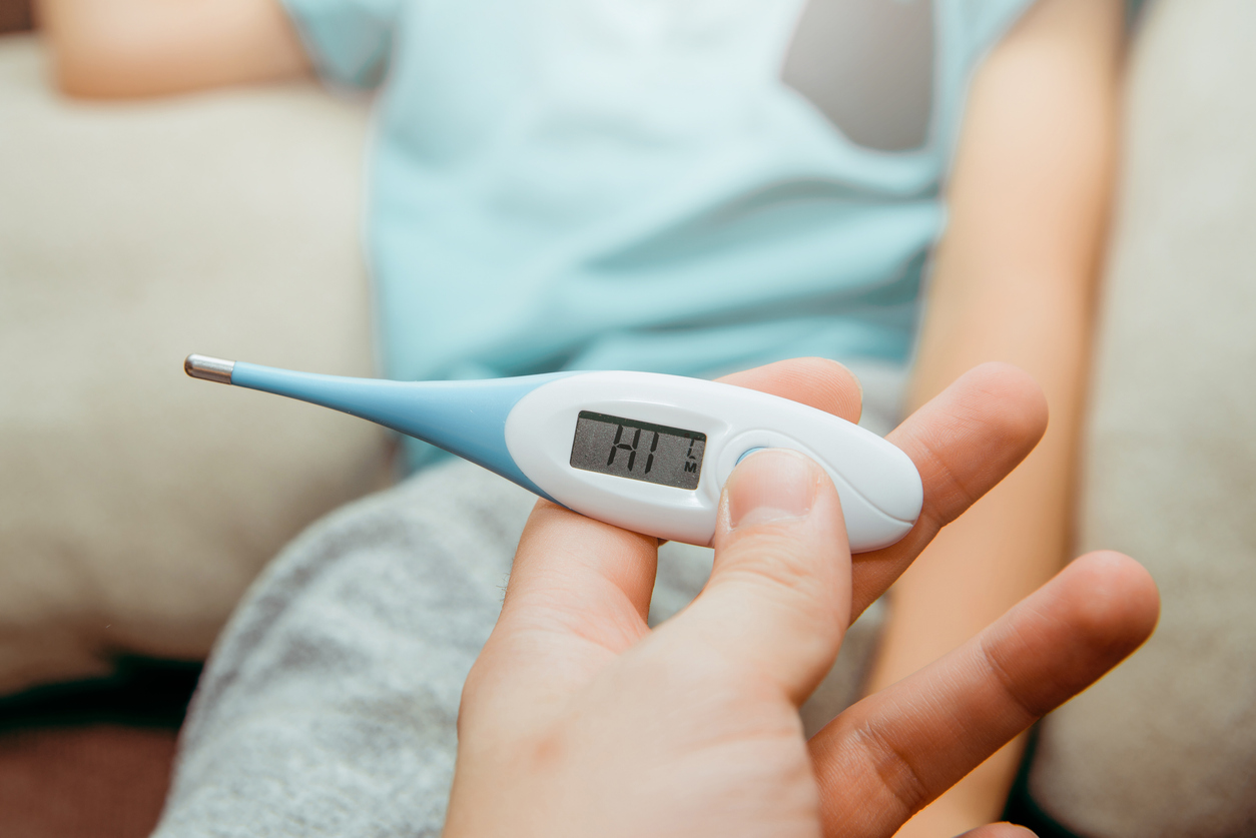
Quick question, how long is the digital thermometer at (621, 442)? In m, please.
roughly 0.126 m
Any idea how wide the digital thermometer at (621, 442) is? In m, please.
roughly 0.025 m
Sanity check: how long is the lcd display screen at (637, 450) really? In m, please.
roughly 0.022 m
